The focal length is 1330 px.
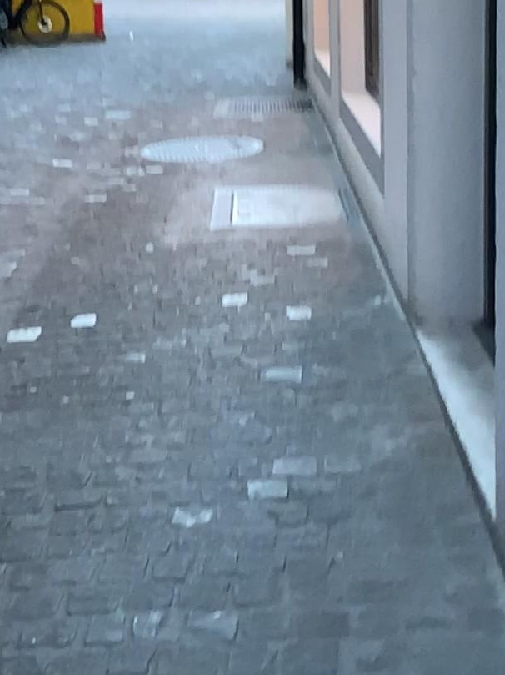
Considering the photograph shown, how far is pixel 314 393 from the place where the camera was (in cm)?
349

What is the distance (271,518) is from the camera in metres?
2.84

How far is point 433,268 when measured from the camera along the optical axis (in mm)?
3901

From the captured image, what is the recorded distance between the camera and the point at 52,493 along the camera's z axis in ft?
9.87

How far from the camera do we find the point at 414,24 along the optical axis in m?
3.74

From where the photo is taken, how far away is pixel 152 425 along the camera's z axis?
336 cm

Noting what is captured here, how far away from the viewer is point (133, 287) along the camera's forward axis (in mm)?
4539

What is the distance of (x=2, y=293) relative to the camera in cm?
456
